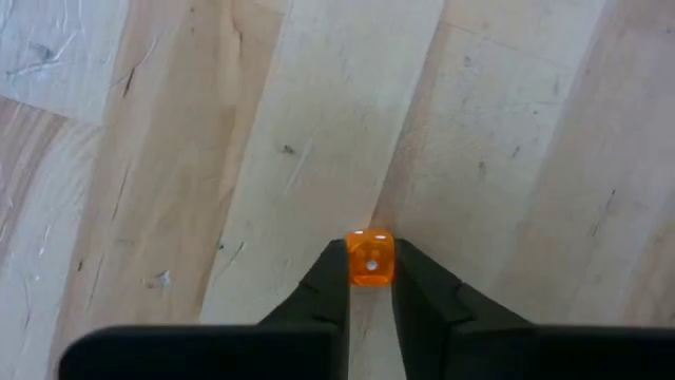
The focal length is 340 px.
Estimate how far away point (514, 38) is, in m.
0.10
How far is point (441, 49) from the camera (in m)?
0.10
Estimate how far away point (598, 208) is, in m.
0.11
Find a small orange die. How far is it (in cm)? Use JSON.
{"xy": [371, 244], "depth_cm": 10.0}
